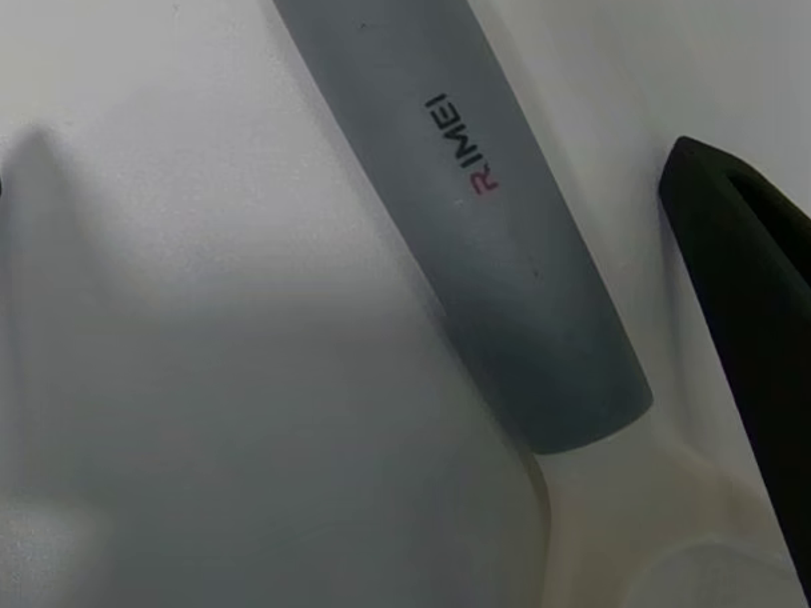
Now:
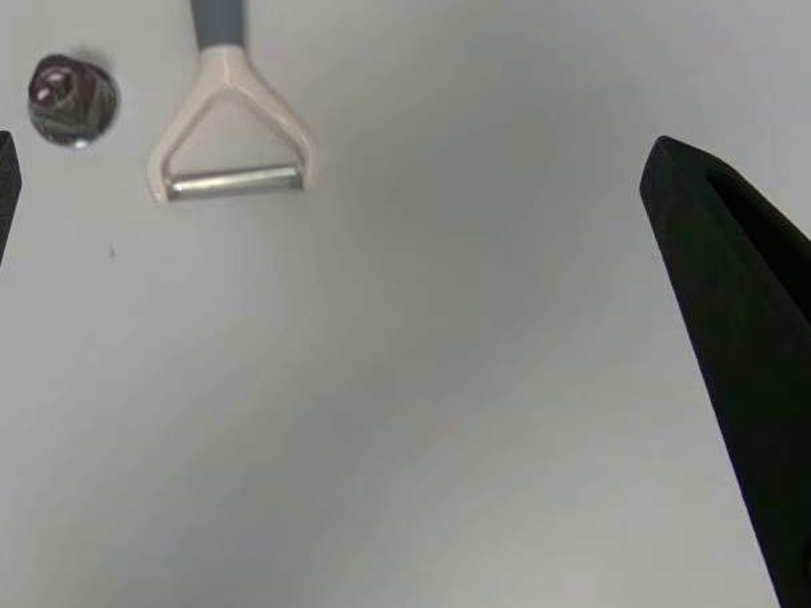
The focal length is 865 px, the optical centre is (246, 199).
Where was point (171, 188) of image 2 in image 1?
out of view
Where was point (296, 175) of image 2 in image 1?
out of view
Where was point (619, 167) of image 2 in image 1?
out of view
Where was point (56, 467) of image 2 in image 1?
out of view
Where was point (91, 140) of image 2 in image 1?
out of view
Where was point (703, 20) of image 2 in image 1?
out of view
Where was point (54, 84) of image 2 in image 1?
out of view
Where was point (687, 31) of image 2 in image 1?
out of view
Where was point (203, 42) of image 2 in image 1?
out of view
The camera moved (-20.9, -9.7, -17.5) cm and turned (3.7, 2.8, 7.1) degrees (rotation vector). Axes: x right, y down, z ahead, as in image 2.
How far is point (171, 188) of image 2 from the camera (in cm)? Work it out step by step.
In image 1: out of view, so can't triangulate
Estimated depth: about 38.0 cm
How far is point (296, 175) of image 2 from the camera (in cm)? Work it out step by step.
In image 1: out of view, so can't triangulate
Estimated depth: about 38.2 cm
